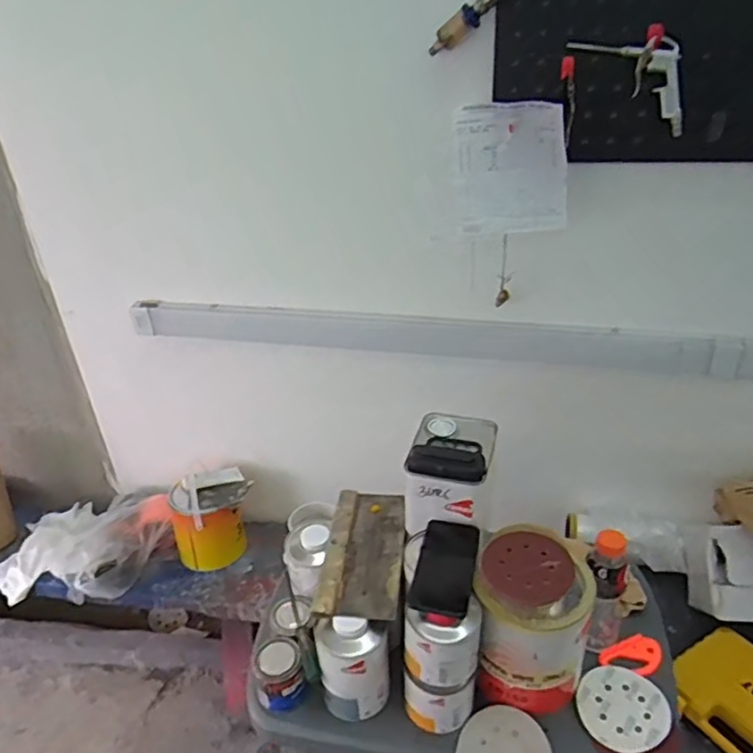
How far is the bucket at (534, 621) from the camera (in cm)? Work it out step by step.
Edges: (545, 528), (510, 706)
Physical span: about 25.8 cm
Apparent span = sqrt((545 - 510)^2 + (706 - 528)^2) = 181 px
Focal length: about 630 px
Distance = focal length * physical span / apparent span = 630 * 25.8 / 181 = 89.8 cm
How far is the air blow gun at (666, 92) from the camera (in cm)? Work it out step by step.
Edges: (568, 41), (682, 134)
Physical span: about 21.6 cm
Apparent span = sqrt((682 - 568)^2 + (134 - 41)^2) = 147 px
Distance = focal length * physical span / apparent span = 630 * 21.6 / 147 = 92.6 cm
